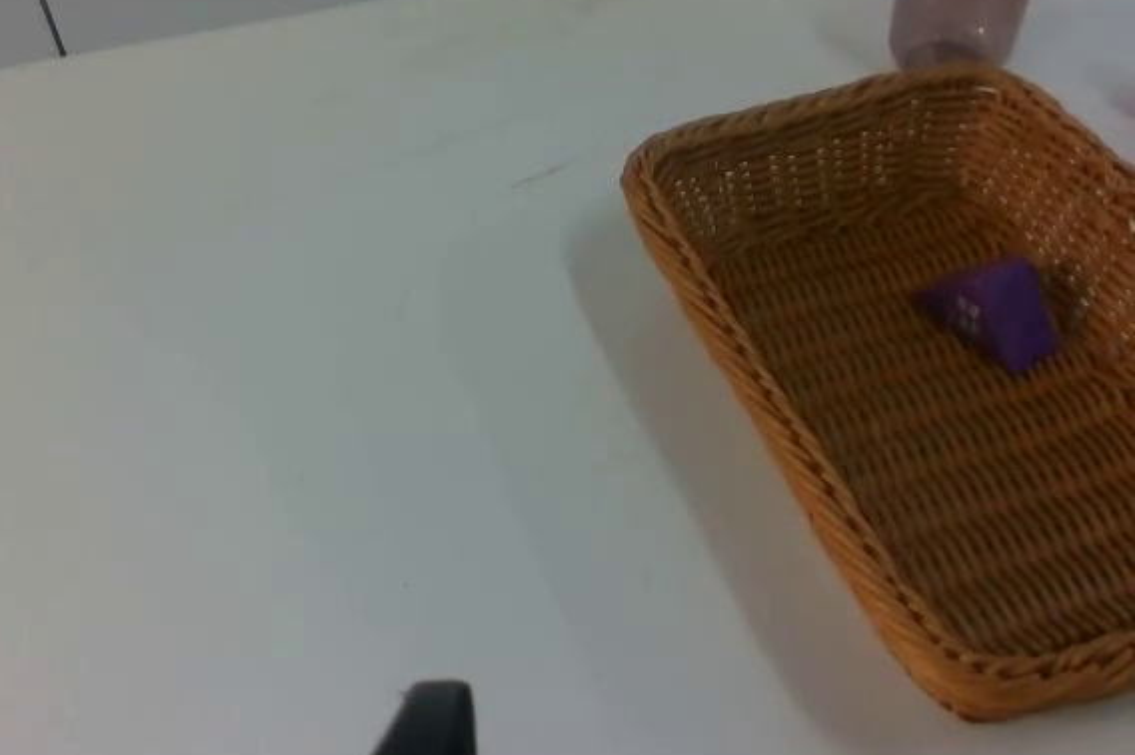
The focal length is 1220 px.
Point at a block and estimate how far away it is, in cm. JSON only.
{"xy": [992, 308], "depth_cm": 51.1}
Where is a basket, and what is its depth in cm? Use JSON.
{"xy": [738, 372], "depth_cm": 46.4}
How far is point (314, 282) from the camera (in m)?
0.59
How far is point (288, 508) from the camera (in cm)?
50.1
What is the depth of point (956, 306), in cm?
52.5
